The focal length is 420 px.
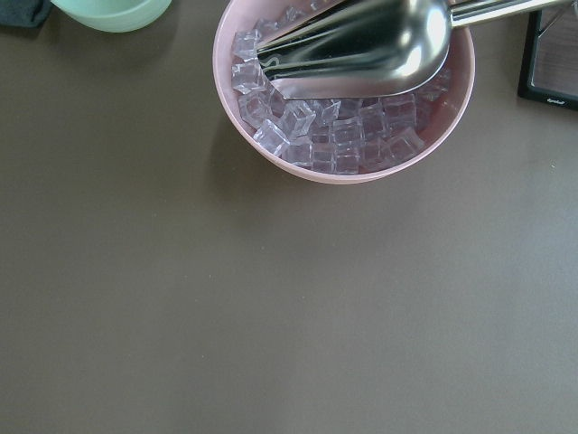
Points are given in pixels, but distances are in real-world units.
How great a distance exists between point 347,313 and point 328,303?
19 millimetres

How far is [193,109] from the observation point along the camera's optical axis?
41.2 centimetres

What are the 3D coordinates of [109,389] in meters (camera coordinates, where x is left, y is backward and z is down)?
(0.155, -0.359, 0.150)

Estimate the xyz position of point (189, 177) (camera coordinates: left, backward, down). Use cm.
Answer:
(9.6, -39.8, -3.6)

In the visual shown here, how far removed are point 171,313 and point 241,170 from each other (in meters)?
0.146

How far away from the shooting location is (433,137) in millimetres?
319

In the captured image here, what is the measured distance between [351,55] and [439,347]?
256 millimetres

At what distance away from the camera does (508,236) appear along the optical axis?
386mm

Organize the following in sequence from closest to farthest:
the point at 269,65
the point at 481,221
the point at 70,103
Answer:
the point at 269,65
the point at 481,221
the point at 70,103

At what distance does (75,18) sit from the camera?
39.3cm

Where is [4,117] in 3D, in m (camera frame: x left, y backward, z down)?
(0.282, -0.411, -0.097)

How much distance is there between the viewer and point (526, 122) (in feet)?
1.343

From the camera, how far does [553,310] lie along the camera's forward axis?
372mm

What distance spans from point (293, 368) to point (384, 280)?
4.40 inches

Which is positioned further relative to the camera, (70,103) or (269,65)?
(70,103)

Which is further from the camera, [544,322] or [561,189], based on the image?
[561,189]

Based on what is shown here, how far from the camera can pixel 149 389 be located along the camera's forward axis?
0.359 m

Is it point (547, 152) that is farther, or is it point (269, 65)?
point (547, 152)

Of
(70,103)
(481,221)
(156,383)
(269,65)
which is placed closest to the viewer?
(269,65)

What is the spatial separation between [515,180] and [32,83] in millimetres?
485

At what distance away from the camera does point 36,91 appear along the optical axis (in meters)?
0.417

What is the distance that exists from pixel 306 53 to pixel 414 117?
4.00 inches

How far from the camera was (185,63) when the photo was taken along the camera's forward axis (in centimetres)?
42.3
